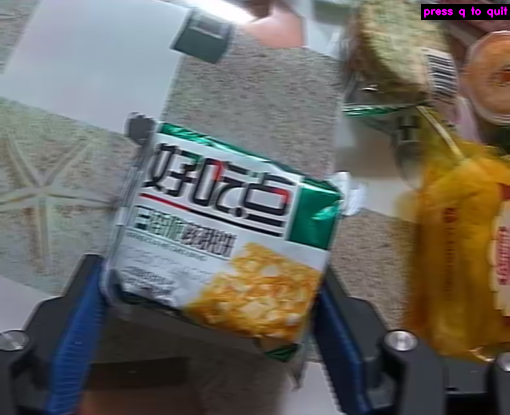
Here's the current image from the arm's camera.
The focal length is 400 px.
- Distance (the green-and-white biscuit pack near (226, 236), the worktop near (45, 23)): 115 mm
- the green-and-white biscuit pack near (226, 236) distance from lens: 105 mm
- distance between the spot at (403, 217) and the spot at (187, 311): 103 mm
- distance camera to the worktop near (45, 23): 134 mm
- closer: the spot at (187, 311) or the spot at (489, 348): the spot at (187, 311)
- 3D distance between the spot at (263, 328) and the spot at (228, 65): 102 mm
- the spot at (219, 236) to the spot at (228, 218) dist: 6 mm
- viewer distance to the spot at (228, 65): 152 mm
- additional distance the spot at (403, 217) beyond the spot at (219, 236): 56 mm
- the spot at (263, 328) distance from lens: 98 mm
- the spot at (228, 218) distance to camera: 106 mm
